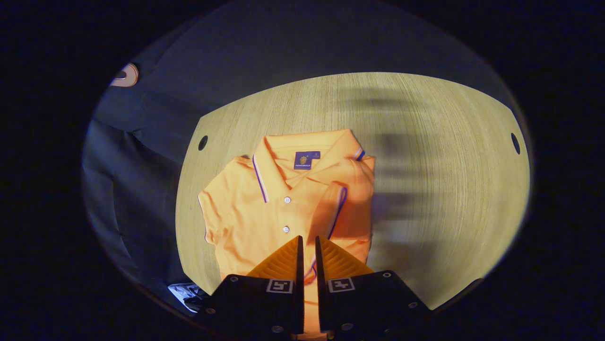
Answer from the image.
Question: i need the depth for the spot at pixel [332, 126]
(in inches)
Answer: 9 in.

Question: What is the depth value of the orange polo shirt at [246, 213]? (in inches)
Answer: 9 in.

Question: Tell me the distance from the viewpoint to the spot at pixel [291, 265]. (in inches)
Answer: 4 in.

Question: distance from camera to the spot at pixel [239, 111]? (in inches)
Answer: 13 in.

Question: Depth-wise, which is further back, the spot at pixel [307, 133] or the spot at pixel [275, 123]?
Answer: The spot at pixel [275, 123].

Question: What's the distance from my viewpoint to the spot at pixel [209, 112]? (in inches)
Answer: 16 in.

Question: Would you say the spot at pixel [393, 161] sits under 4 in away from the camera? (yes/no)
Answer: No.

